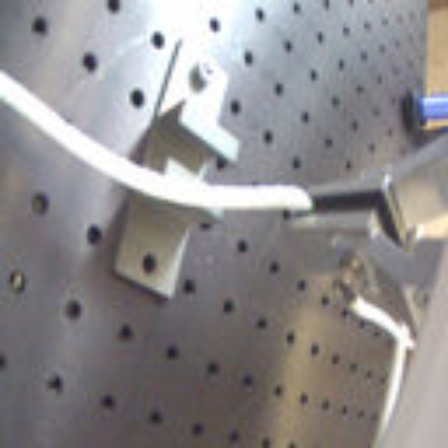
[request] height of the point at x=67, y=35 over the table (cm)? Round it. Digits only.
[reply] 0
